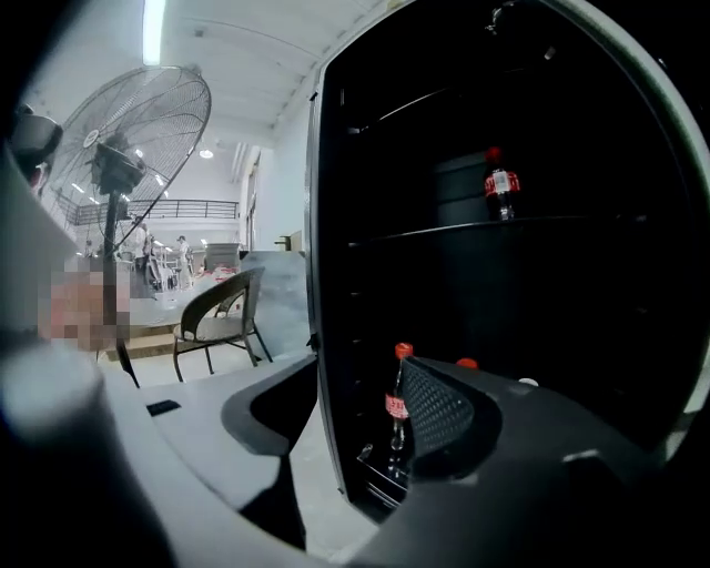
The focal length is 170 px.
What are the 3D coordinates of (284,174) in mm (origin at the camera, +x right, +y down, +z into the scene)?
(-951, -1359, 1881)

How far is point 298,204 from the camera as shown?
1.564 metres

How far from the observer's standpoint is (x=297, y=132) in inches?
64.23

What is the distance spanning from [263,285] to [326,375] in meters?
1.173

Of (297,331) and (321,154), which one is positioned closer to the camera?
(321,154)

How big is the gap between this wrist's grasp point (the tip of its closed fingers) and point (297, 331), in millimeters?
1441

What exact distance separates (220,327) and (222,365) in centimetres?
56.2

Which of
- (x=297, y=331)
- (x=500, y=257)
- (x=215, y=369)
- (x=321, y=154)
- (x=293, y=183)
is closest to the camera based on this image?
(x=321, y=154)

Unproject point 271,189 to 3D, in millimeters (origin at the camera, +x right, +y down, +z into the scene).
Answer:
(-1369, -1422, 2302)

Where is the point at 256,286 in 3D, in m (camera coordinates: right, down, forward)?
(-0.522, 0.045, 0.791)

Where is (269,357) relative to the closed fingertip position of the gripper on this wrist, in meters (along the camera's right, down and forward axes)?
(-0.622, 0.517, 0.938)

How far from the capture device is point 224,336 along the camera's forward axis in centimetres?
62.1

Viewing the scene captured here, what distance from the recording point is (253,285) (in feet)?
2.424

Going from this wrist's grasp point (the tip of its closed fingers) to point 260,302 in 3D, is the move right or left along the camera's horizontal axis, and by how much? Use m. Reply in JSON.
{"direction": "left", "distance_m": 0.735}

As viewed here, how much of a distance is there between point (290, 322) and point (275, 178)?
2173mm

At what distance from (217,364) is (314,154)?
1519 mm

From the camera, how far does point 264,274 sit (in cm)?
118.6

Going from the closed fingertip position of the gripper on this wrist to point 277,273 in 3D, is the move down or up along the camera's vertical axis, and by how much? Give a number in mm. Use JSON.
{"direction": "up", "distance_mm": 91}

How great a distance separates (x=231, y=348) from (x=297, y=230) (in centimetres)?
131.5

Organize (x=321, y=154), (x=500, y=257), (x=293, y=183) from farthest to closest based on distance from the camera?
(x=293, y=183) → (x=500, y=257) → (x=321, y=154)

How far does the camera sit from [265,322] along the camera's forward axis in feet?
3.905

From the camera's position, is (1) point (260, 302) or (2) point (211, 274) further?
(2) point (211, 274)

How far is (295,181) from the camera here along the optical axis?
162.7 centimetres

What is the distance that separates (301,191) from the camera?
152.4cm

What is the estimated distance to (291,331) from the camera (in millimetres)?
1341

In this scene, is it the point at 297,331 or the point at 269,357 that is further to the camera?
the point at 297,331

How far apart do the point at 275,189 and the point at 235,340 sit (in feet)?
7.447
